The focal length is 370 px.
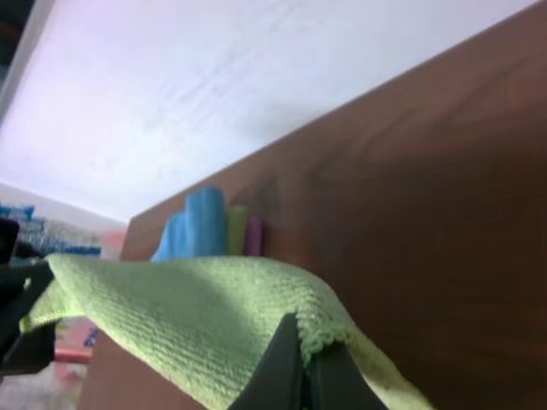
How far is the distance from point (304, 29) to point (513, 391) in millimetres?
450

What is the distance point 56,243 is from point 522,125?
4.050 ft

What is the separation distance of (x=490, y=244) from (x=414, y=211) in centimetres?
8.7

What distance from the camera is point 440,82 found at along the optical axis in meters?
0.416

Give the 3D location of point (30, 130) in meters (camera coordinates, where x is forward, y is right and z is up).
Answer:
(0.862, -0.543, 0.168)

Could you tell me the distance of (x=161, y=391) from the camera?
2.089ft

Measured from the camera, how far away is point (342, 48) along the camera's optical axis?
0.492 m

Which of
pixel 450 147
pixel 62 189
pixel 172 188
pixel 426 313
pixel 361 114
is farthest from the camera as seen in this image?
pixel 62 189

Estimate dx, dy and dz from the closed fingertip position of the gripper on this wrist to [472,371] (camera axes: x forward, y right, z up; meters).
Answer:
(0.193, 0.155, -0.101)

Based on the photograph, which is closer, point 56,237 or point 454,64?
point 454,64

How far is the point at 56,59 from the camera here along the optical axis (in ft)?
2.079

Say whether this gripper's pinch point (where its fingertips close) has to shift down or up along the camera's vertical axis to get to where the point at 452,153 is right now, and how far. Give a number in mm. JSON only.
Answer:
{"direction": "up", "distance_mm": 88}

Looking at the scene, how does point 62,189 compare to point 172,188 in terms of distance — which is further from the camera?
point 62,189

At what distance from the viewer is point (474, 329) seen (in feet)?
0.975

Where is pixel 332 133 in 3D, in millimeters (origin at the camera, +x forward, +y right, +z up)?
(535, 86, 104)

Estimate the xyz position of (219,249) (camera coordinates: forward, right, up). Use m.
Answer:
(0.502, -0.071, -0.060)

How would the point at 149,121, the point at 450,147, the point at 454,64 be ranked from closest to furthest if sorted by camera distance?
the point at 450,147 → the point at 454,64 → the point at 149,121

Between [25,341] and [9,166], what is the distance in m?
0.968

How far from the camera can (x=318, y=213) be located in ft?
1.626

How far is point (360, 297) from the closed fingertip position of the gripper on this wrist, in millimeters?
321

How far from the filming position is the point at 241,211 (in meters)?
0.541

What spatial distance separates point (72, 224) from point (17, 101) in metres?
0.518

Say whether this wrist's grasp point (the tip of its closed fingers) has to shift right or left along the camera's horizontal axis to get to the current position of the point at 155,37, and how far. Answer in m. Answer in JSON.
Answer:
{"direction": "left", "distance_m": 0.177}

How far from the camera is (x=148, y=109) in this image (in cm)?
70.3

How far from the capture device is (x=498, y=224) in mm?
311

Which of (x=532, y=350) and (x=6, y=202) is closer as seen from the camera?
(x=532, y=350)
